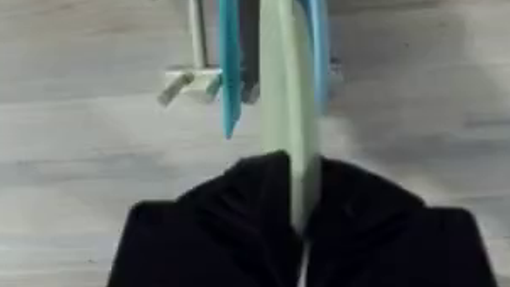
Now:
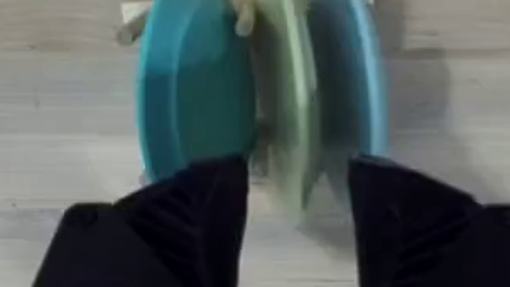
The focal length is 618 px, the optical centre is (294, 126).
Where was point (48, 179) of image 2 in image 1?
[124, 131]
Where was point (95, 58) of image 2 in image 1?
[151, 34]
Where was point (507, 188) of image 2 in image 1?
[480, 109]
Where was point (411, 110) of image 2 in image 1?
[395, 53]
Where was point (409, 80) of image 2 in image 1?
[391, 29]
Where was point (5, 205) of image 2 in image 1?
[95, 153]
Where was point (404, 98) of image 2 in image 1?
[388, 44]
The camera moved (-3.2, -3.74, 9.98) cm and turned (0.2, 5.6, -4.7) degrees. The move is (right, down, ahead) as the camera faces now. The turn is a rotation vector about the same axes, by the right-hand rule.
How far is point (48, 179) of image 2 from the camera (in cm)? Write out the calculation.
In image 1: (124, 131)
Lens distortion: small
Without the rotation = (124, 131) rotated by (-0.2, -5.6, 4.7) degrees = (57, 116)
Disparity in y = 116 - 179 = -63 px
Pixels from centre = 116 - 126 = -10 px
Depth = (focal length × move down - pixels from centre × move ahead) / disparity = (618 × (-3.74) - (-10) × 9.98) / (-63) = (-2311.32 - (-99.8)) / (-63) = -2211.52 / (-63) = 35.1 cm
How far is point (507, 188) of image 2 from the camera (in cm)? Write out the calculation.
In image 1: (480, 109)
Lens distortion: small
Without the rotation = (480, 109) rotated by (-0.2, -5.6, 4.7) degrees = (417, 124)
Disparity in x = 417 - 507 = -90 px
Pixels from centre = 417 - 294 = 123 px
Depth = (focal length × move right - pixels from centre × move ahead) / disparity = (618 × (-3.2) - 123 × 9.98) / (-90) = (-1977.6 - 1227.54) / (-90) = -3205.14 / (-90) = 35.6 cm
